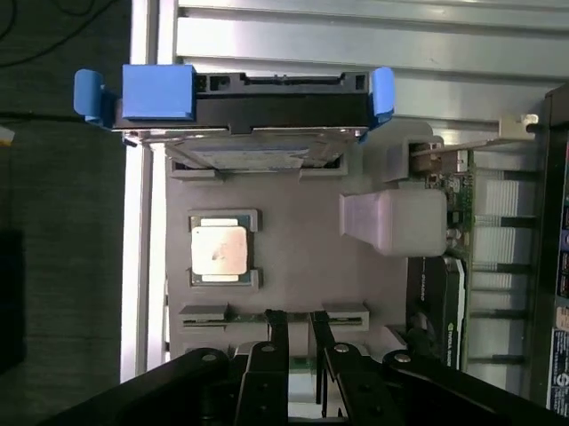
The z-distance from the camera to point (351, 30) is 0.290m.
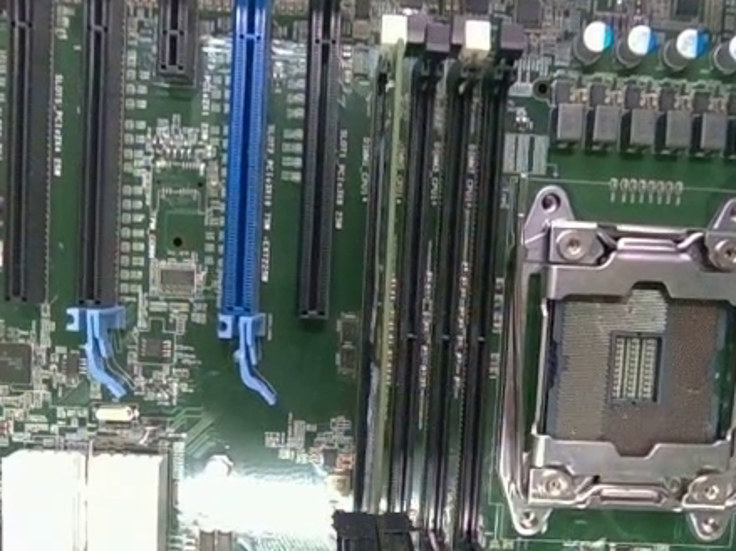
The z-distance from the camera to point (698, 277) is 0.190m.
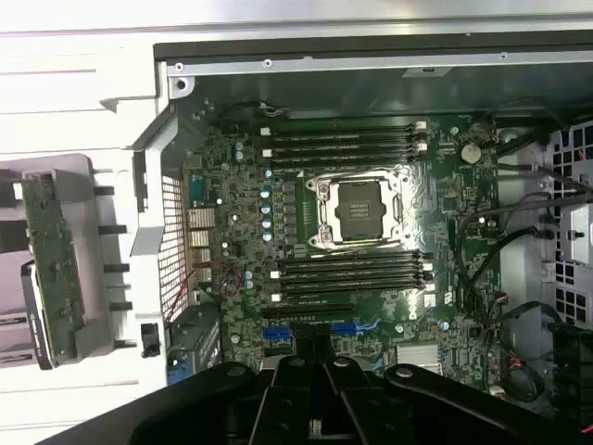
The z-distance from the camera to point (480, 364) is 0.372m.
